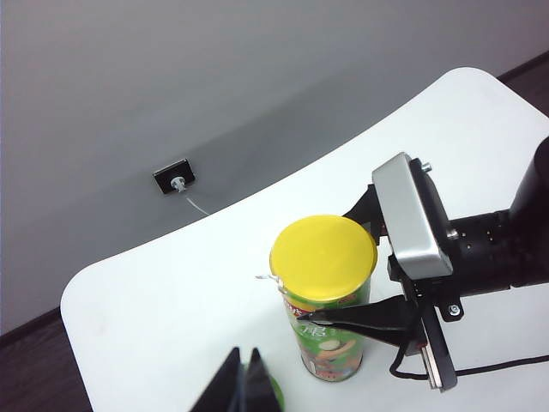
Euclidean distance, fingertips → the yellow lid?
(A) 34 cm
(B) 19 cm
(C) 10 cm
(B) 19 cm

